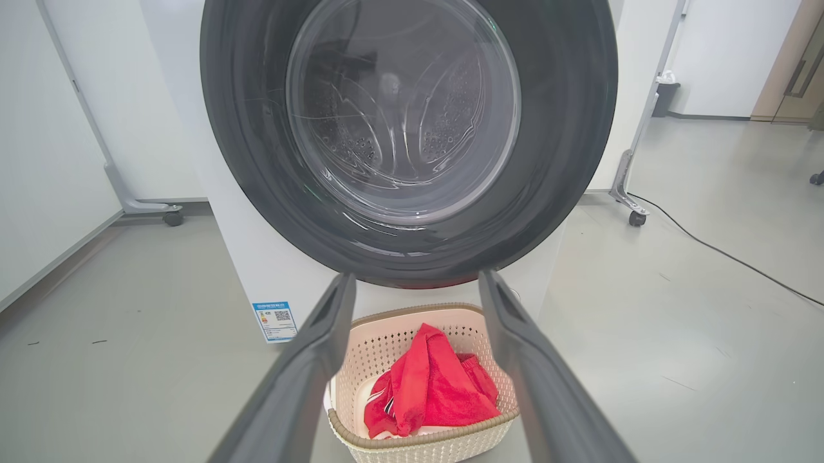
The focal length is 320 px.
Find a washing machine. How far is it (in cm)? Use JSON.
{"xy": [396, 121], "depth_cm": 46.9}
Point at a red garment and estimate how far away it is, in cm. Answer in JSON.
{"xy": [436, 391], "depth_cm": 46.0}
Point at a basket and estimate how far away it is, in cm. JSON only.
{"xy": [382, 333], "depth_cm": 53.7}
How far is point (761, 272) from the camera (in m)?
0.849
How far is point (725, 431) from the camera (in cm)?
48.7
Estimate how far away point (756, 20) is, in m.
2.415
